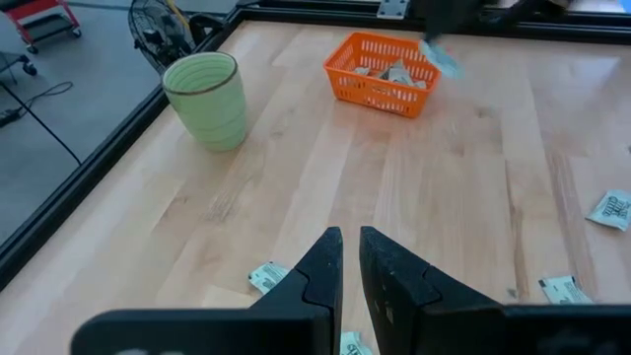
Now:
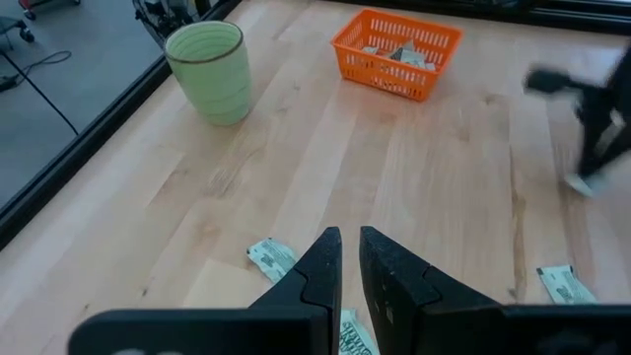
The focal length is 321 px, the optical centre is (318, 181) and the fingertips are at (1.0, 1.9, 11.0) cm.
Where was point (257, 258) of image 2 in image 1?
[259, 283]
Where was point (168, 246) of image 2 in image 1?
[170, 274]
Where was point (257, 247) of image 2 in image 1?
[259, 271]
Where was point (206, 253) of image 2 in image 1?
[209, 280]
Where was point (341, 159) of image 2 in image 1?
[338, 178]
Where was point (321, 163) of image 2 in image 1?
[319, 183]
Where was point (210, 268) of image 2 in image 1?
[213, 295]
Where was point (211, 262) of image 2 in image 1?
[214, 289]
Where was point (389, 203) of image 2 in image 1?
[388, 220]
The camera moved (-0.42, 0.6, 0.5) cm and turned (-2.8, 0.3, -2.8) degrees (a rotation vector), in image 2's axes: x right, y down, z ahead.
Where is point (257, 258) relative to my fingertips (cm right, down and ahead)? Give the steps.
Match in image 1: (259, 283)
Lens distortion: small
Corrected for the turn = (259, 283) rotated by (2.8, -0.3, 2.8) degrees = (254, 263)
Parallax in y = 263 - 258 = 5 px, too small to triangulate
Depth by eye ≈ 30.0 cm
Right of the camera = (x - centre x) · depth / focal length = (257 - 318) · 30.0 / 321 = -5.7 cm
Down from the camera = (y - centre y) · depth / focal length = (258 - 181) · 30.0 / 321 = 7.2 cm
Offset = (right, down, depth) - fingertips = (-5.7, 7.2, 30.0) - (1.0, 1.9, 11.0) = (-6.7, 5.3, 19.0) cm
Is that point where the fingertips would close? no
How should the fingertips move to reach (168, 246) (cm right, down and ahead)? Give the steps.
Match in image 1: (170, 274)
Lens distortion: small
Corrected for the turn = (170, 274) rotated by (2.8, -0.3, 2.8) degrees = (166, 250)
Parallax in y = 250 - 246 = 4 px, too small to triangulate
Depth by eye ≈ 31.6 cm
Right of the camera ≈ -14.9 cm
Down from the camera ≈ 6.5 cm
Offset = (right, down, depth) - fingertips = (-14.9, 6.5, 31.6) - (1.0, 1.9, 11.0) = (-15.9, 4.6, 20.6) cm
Is that point where the fingertips would close? no
